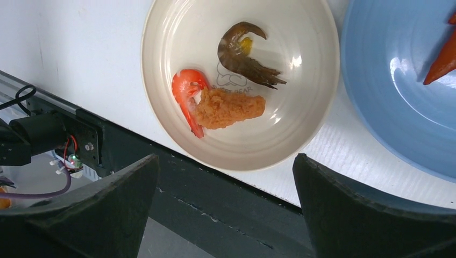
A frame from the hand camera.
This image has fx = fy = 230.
<question>The cream round plate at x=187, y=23 sits on which side of the fingers, left or right?</question>
<answer>left</answer>
<question>Check the distance from my fingertips to the food at x=233, y=51. I need it in cm. Number only.</question>
<answer>11.7</answer>
<question>How much more must the gripper move forward for its fingers to be level with the cream round plate? I need it in cm. Number only.</question>
<answer>15.6</answer>
